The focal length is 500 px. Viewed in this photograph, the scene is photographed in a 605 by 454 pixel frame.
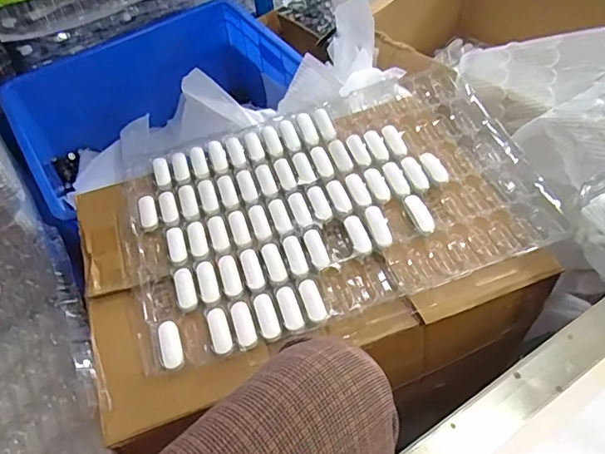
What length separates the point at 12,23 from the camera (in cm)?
105.4

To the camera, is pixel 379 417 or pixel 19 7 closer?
pixel 379 417

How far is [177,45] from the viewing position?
128.6cm

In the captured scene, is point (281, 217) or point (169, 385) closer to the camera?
point (169, 385)

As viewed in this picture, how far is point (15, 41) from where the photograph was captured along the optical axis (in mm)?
1073

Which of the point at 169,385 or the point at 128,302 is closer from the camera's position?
the point at 169,385

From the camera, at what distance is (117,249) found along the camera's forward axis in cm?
71.3

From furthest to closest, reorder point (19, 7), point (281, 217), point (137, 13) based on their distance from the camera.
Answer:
point (137, 13), point (19, 7), point (281, 217)

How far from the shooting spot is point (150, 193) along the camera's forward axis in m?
0.77

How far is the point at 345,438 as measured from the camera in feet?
1.21

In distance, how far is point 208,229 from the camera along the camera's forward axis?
0.72m

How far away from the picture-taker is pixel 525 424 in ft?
1.51

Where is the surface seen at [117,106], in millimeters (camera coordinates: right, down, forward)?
(-479, -311, 1285)

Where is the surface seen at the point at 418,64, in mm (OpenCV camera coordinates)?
(232, -325, 993)

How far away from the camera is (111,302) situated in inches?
26.53

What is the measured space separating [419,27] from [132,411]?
1.15 metres

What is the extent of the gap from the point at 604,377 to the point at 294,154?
511mm

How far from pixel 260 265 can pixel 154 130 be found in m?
0.79

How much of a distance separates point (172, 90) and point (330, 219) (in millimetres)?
819

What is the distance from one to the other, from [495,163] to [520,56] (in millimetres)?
244

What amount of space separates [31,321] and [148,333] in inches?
8.53

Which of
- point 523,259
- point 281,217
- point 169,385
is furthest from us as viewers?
point 281,217

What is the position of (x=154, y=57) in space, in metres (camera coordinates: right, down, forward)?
(-0.380, -0.435, 1.277)
